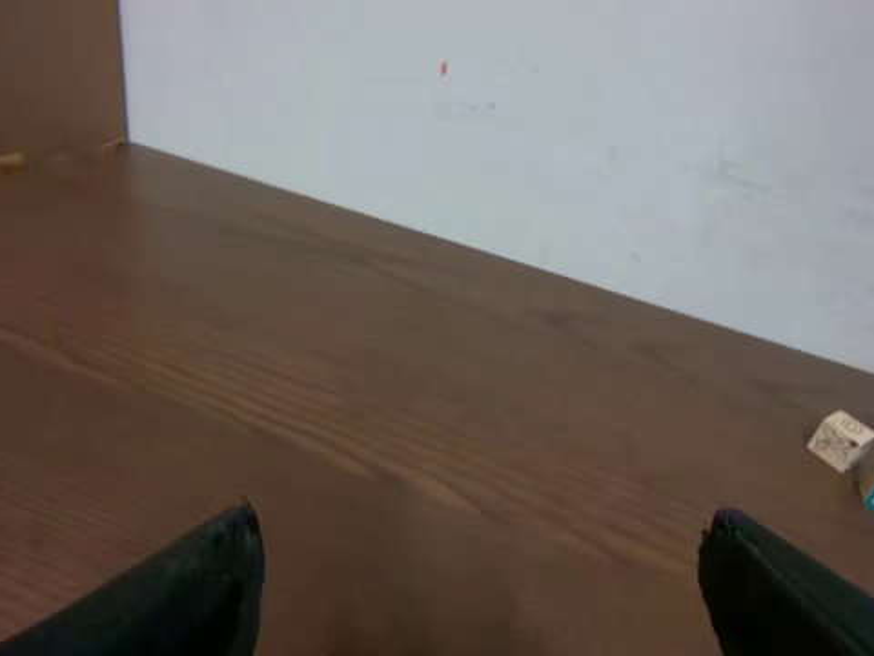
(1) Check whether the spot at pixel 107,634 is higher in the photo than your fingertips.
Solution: no
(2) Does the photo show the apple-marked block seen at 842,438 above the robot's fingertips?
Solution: yes
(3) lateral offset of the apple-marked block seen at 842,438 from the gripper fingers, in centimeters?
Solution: right by 26.1 centimeters
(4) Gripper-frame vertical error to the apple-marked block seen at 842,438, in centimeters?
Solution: down by 18.7 centimeters
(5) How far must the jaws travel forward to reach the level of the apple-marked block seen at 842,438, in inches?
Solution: approximately 11.0 inches
